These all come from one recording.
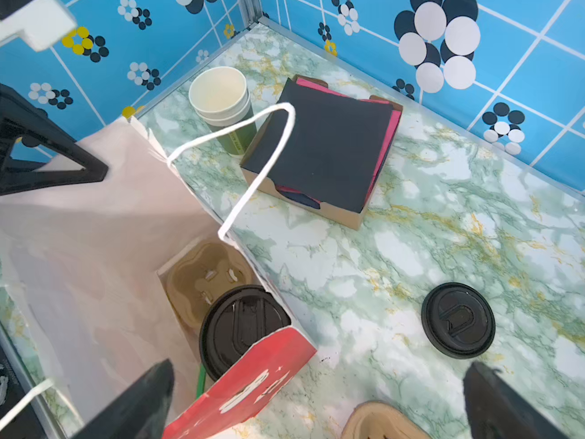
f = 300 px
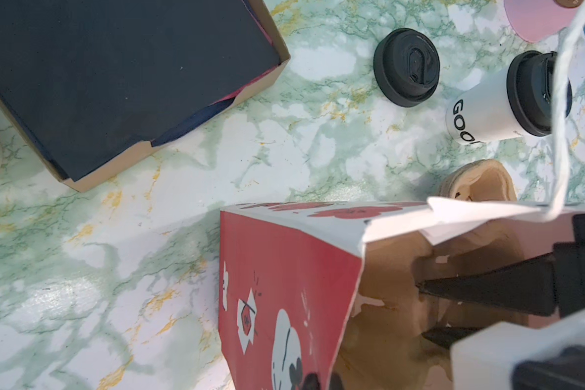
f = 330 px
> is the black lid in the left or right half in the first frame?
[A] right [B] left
[A] right
